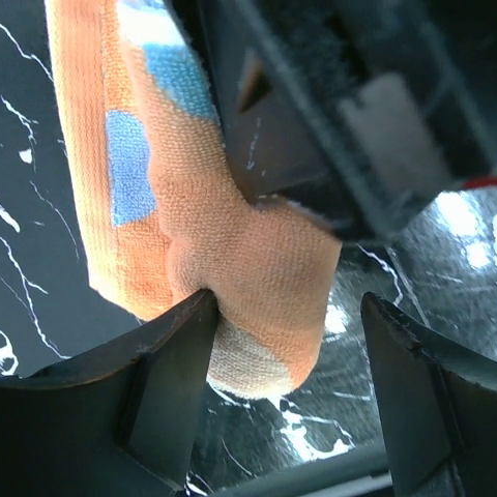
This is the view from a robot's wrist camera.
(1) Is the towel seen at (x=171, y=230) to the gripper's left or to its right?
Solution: Left, no doubt.
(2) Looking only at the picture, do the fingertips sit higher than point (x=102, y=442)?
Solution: Yes.
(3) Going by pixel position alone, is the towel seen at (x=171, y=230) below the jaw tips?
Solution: No.
